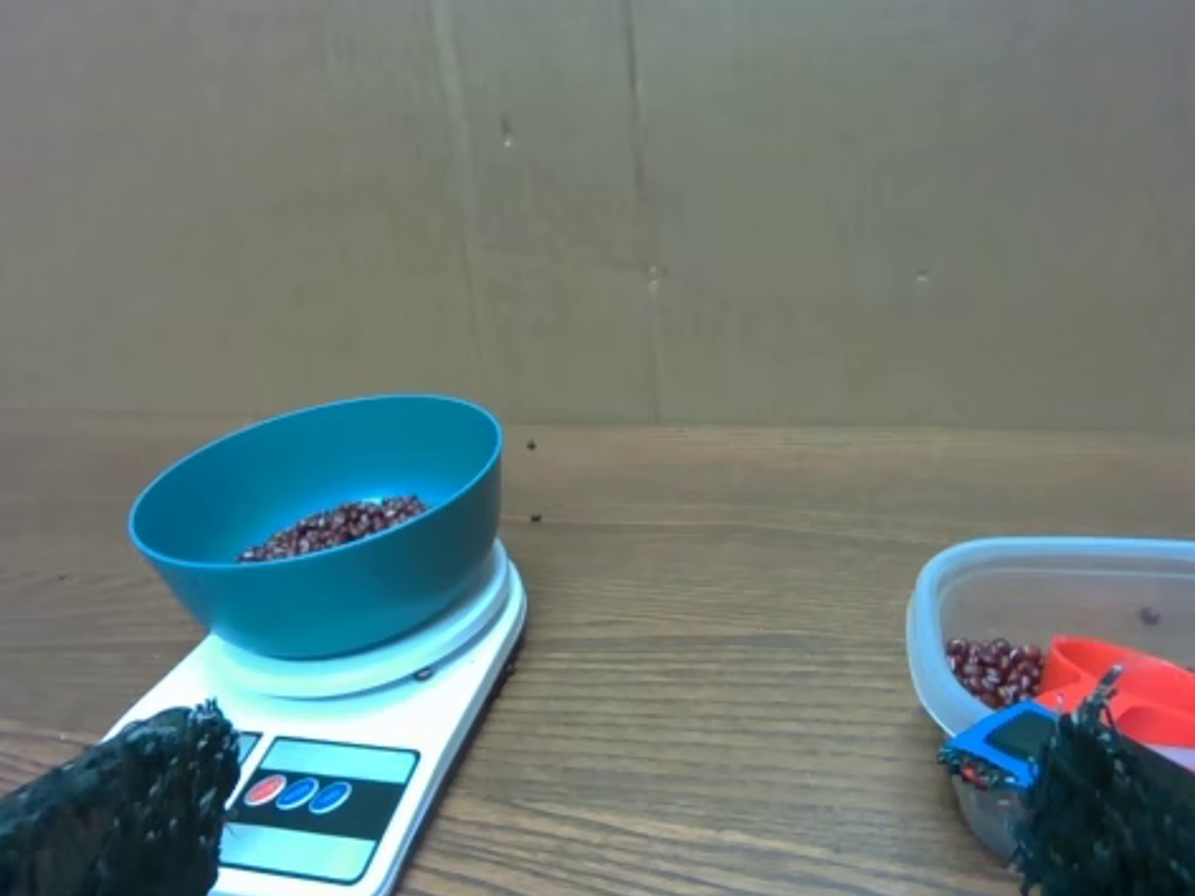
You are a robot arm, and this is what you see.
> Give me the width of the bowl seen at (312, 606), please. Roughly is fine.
14 cm
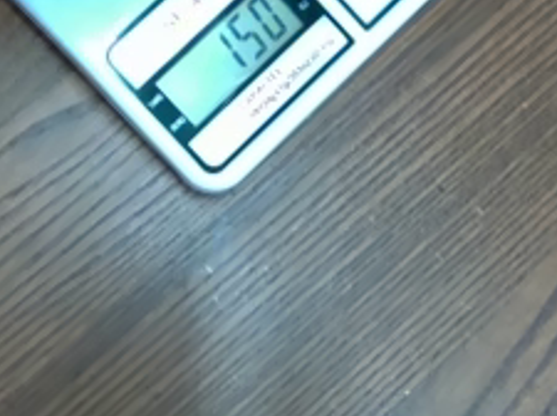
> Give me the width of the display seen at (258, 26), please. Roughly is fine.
2 cm
